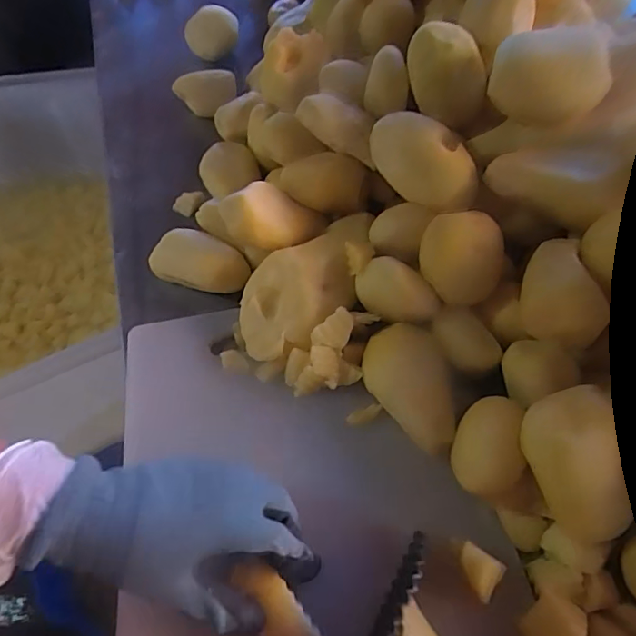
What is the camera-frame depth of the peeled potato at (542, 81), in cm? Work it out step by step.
Edges: (489, 76), (612, 76)
Actual span across the line of sight ≈ 8.9 cm
Apparent span = 612 - 489 = 123 px
Focal length ≈ 510 px
Distance from the camera = focal length × actual span / apparent span = 510 × 8.9 / 123 = 36.9 cm
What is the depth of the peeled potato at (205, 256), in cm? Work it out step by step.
Edges: (154, 248), (250, 276)
Actual span across the line of sight ≈ 9.0 cm
Apparent span = √((250 - 154)² + (276 - 248)²) = 100 px
Distance from the camera = focal length × actual span / apparent span = 510 × 9.0 / 100 = 45.9 cm
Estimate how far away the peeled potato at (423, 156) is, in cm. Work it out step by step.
Edges: (380, 118), (469, 206)
Actual span across the line of sight ≈ 9.7 cm
Apparent span = √((469 - 380)² + (206 - 118)²) = 125 px
Distance from the camera = focal length × actual span / apparent span = 510 × 9.7 / 125 = 39.6 cm
